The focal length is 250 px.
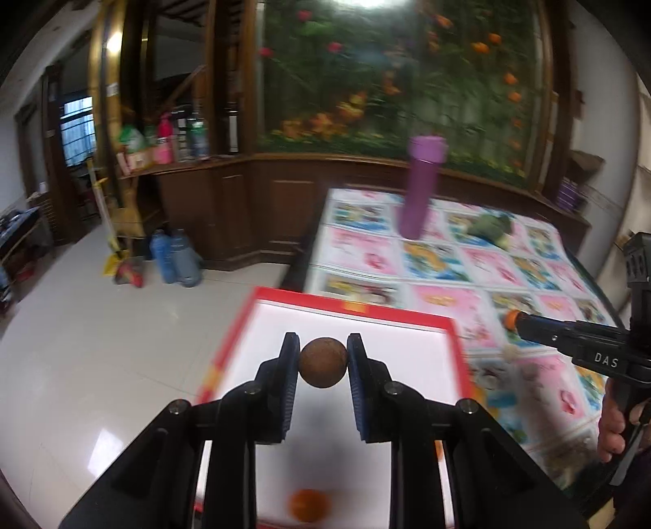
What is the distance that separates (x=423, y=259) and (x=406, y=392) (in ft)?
1.392

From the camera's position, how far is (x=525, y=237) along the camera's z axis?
1.816 ft

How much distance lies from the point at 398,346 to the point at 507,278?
32.7 cm

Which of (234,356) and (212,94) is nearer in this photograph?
(234,356)

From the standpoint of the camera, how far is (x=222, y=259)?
156.5cm

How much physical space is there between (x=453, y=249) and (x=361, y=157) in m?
0.957

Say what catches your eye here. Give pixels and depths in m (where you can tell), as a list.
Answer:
- red-rimmed white tray [350, 309]: 0.310 m
- tiled floor [102, 346]
- round brown fruit [324, 363]: 0.109 m
- orange fruit [308, 505]

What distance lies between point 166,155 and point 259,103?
2.282 feet

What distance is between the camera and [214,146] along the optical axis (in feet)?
4.147

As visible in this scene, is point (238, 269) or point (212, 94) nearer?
point (212, 94)

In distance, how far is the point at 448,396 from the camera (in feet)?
0.763

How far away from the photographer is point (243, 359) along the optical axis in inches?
10.09

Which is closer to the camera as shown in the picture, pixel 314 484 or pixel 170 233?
pixel 314 484

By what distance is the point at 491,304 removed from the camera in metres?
0.357

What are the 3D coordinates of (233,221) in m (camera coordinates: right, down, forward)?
(-0.559, -0.339, 1.477)

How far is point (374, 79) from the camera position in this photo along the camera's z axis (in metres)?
1.012

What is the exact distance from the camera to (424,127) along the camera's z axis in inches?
45.86

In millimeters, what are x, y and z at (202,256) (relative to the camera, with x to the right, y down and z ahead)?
(-826, -126, 1583)
